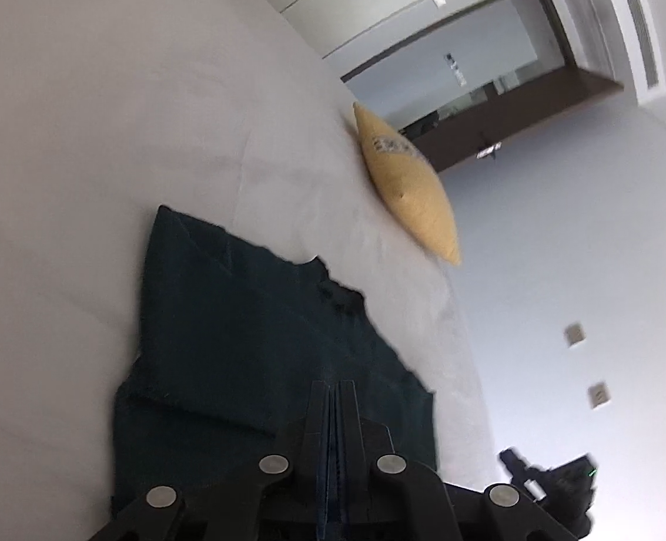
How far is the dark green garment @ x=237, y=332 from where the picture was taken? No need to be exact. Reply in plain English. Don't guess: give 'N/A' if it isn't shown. It's roughly 291 millimeters from the lens.
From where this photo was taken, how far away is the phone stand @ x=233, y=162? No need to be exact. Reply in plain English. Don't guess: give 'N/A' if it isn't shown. N/A
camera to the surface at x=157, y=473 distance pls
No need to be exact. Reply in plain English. Close to 179 millimeters.
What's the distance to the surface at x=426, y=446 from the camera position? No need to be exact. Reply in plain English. 513 millimeters, roughly.
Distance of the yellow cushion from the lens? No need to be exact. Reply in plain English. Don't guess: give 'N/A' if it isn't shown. Somewhere near 912 millimeters.
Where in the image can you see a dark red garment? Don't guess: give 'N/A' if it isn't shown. N/A
